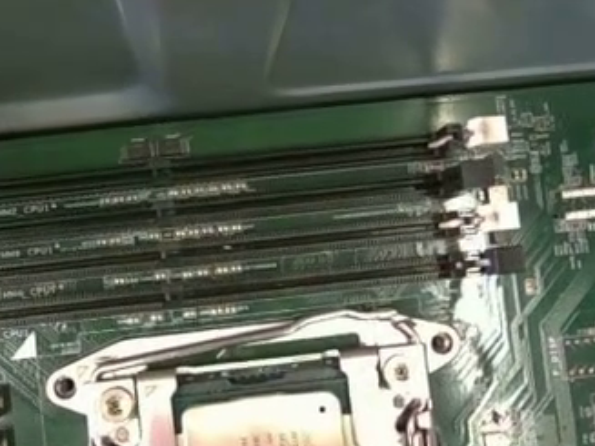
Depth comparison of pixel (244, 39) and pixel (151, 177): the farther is pixel (151, 177).
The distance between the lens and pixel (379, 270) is 18.2 cm.
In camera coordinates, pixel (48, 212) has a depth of 17.4 cm.
